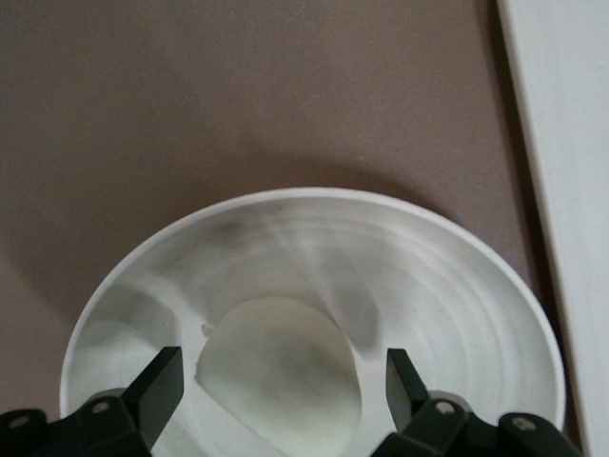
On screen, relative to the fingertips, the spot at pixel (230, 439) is lower.
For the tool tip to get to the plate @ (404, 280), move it 5.0 cm to the right, 4.4 cm up and 1.2 cm back.
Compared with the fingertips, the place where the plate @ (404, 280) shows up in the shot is higher.
